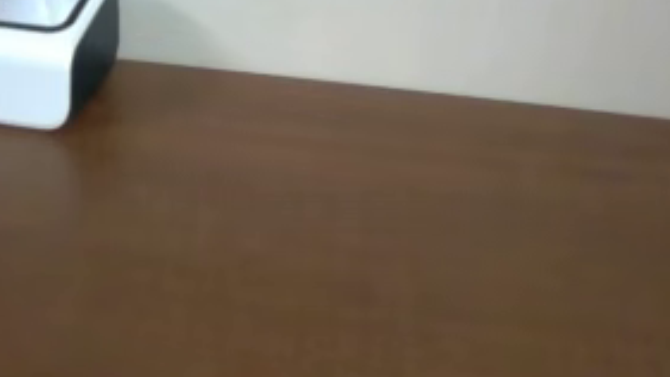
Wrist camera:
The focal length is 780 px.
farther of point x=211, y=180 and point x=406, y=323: point x=211, y=180
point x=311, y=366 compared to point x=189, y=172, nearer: point x=311, y=366
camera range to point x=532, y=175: 53.2 cm
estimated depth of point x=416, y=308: 39.9 cm
